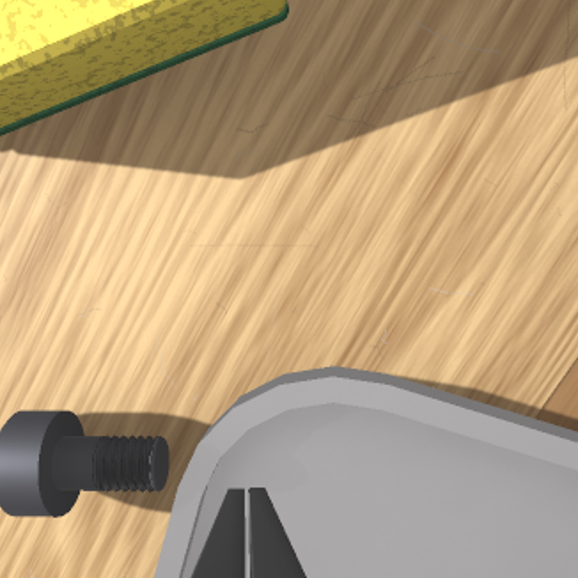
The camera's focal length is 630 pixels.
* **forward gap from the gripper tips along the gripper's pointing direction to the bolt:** 7.0 centimetres
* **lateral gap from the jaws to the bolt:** 5.0 centimetres to the left
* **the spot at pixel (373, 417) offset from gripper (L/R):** 3.7 centimetres to the right
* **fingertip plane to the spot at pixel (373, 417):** 7.6 centimetres
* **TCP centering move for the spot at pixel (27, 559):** 7.4 centimetres to the left, 8.6 centimetres down
